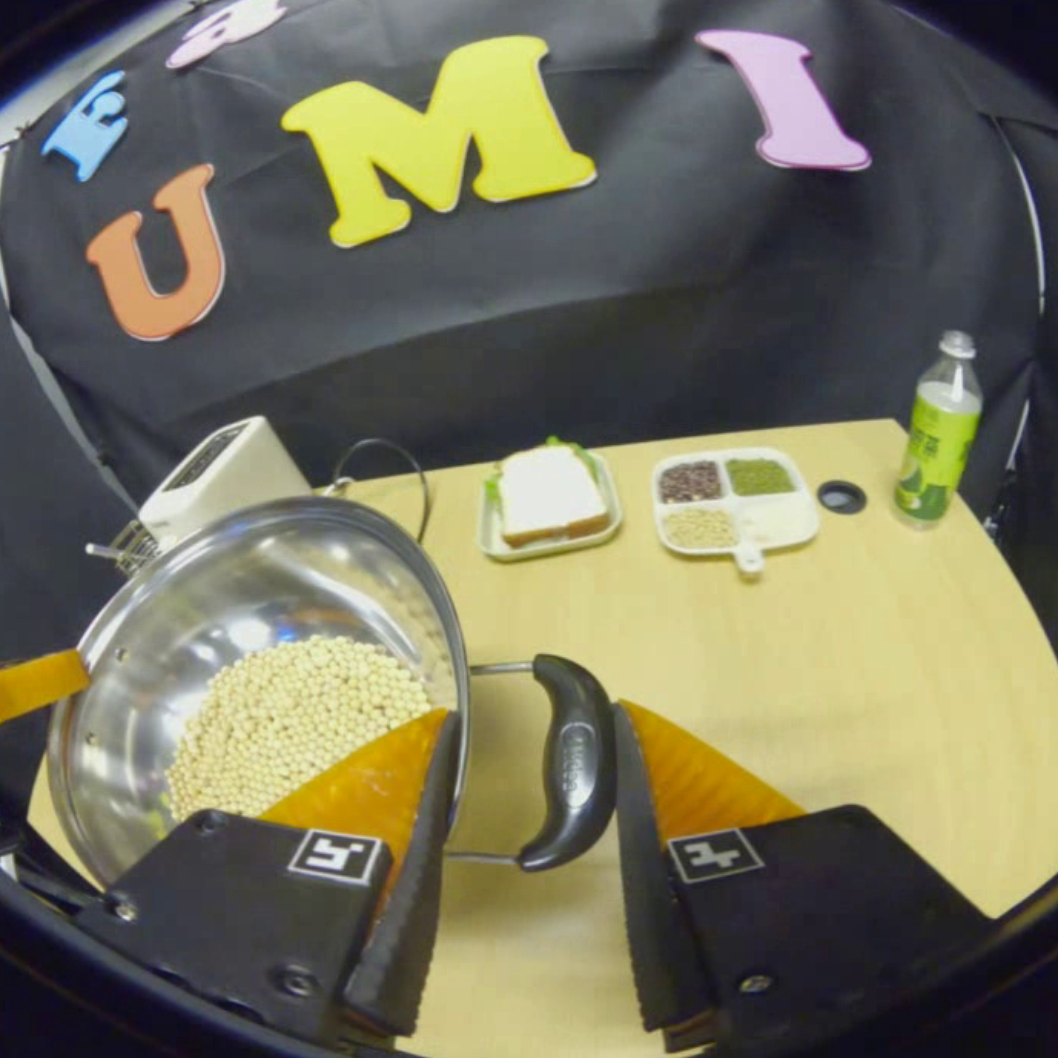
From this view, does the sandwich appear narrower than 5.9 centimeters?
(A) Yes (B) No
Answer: B
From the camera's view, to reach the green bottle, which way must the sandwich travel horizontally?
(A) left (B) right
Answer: B
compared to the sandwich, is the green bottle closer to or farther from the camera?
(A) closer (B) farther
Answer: A
